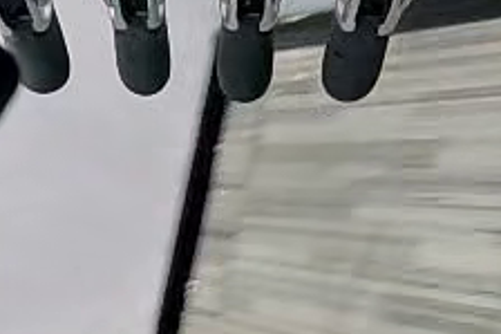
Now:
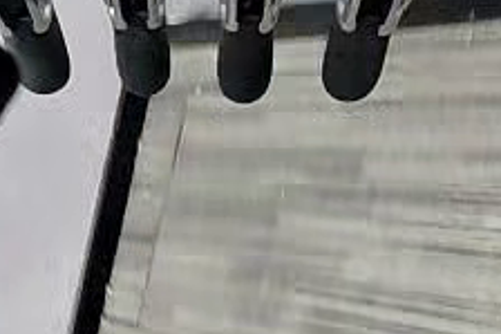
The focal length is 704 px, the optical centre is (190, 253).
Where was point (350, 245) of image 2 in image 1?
[423, 232]
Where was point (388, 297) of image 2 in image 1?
[459, 279]
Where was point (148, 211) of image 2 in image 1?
[229, 209]
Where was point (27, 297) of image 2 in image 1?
[118, 283]
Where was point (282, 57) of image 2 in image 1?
hidden
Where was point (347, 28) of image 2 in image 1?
on the gripper
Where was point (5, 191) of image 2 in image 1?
[98, 185]
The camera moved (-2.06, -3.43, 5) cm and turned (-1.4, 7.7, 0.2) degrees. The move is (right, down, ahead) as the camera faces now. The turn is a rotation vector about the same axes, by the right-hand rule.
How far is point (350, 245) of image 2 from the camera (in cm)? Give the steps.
Same point in image 1: (423, 232)
Lens distortion: small
Without the rotation = (423, 232) rotated by (1.4, -7.7, -0.2) degrees = (322, 215)
Shift in y = 215 - 245 = -30 px
Pixels from centre = 215 - 253 = -38 px
Depth = (focal length · move down - pixels from centre · move ahead) / shift = (704 · (-3.43) - (-38) · 5) / (-30) = (-2414.72 - (-190)) / (-30) = -2224.72 / (-30) = 74.2 cm
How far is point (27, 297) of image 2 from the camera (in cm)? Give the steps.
Same point in image 1: (118, 283)
Lens distortion: small
Without the rotation = (118, 283) rotated by (1.4, -7.7, -0.2) degrees = (21, 267)
Shift in y = 267 - 297 = -30 px
Pixels from centre = 267 - 253 = 14 px
Depth = (focal length · move down - pixels from centre · move ahead) / shift = (704 · (-3.43) - 14 · 5) / (-30) = (-2414.72 - 70) / (-30) = -2484.72 / (-30) = 82.8 cm
